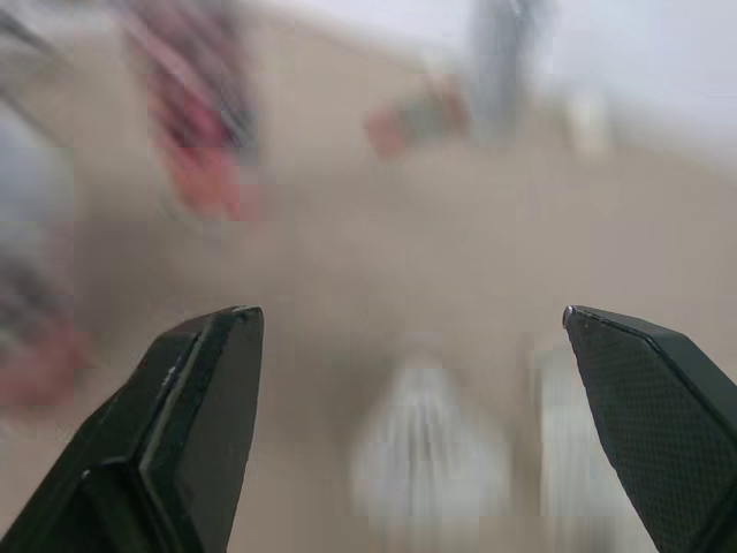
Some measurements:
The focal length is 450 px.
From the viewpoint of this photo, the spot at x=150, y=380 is 2.5in away.
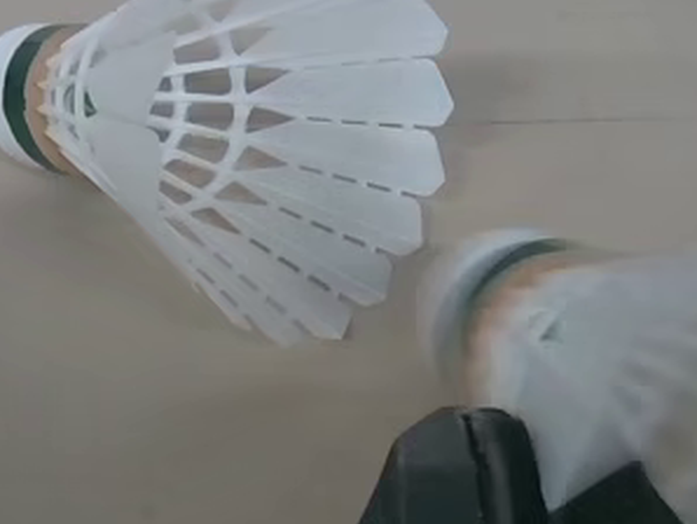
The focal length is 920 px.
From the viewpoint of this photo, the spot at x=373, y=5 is 6.1in away.
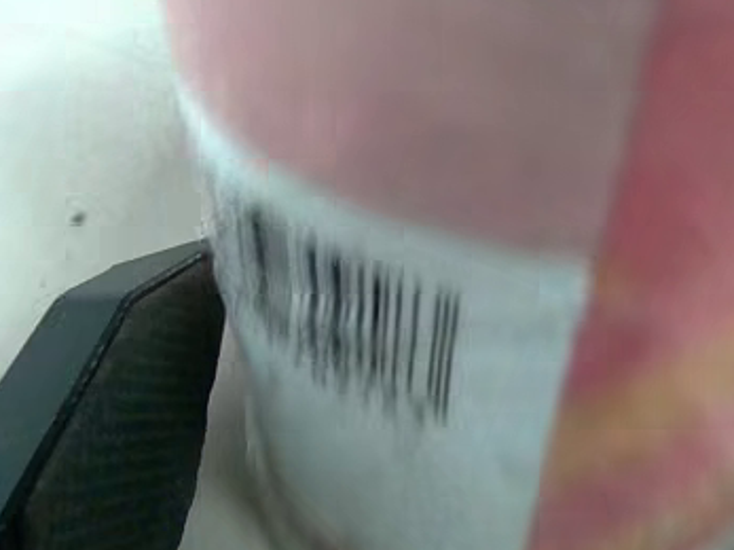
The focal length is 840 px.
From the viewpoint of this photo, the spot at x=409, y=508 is 2.6in away.
